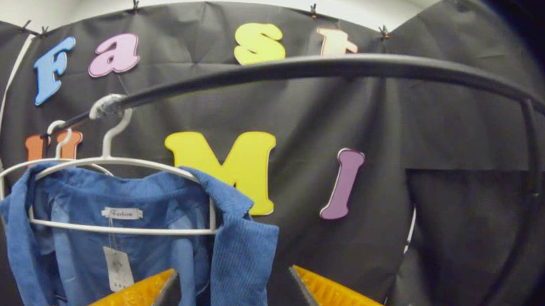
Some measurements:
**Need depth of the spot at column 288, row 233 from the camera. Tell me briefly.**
About 69.0 cm.

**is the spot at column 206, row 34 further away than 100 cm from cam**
No

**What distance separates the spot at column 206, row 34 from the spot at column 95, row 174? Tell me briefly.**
Roughly 73.4 cm.

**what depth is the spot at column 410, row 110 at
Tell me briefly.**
Close to 77.0 cm.

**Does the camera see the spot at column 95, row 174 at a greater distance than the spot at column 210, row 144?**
No

